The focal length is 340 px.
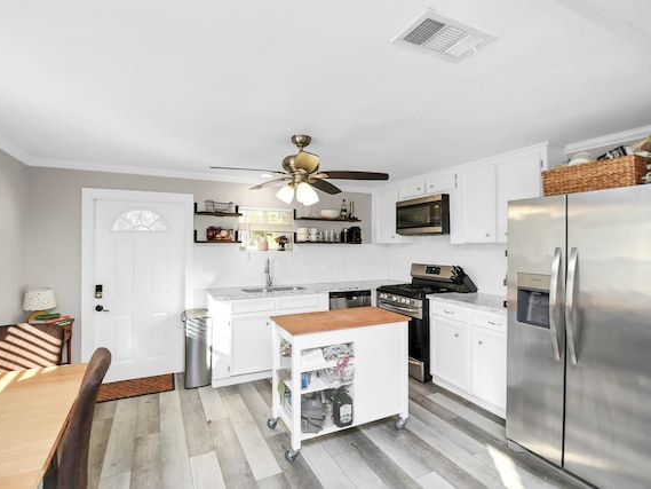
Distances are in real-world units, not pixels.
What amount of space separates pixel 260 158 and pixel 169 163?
1003 mm

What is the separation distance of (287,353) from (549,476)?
1879mm

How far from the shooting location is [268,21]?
1297mm

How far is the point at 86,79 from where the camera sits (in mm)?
1733

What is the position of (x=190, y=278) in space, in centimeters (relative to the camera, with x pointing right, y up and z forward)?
(-159, -40, 387)

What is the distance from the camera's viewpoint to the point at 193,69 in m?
1.64

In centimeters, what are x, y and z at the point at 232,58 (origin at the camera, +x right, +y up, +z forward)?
(-44, 87, 156)

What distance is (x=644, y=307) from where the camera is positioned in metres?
1.86

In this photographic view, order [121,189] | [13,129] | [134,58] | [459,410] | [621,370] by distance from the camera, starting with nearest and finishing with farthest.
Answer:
1. [134,58]
2. [621,370]
3. [13,129]
4. [459,410]
5. [121,189]

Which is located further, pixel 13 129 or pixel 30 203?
pixel 30 203

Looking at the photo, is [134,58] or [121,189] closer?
[134,58]

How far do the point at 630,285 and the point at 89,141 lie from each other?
3.91 metres

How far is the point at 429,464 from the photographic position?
7.47 ft

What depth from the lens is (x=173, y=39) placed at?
1.40 meters

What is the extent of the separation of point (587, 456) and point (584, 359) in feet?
1.88

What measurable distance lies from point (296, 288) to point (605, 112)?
3266 mm

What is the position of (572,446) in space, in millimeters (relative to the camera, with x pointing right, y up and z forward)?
(1527, -1248, 2147)

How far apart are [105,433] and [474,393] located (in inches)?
123

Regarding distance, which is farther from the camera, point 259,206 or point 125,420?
point 259,206

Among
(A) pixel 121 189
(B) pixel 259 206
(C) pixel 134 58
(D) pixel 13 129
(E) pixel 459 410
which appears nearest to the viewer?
(C) pixel 134 58

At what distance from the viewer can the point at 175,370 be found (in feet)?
12.6

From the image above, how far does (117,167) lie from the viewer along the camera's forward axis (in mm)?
3552

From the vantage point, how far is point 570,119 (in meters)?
2.38
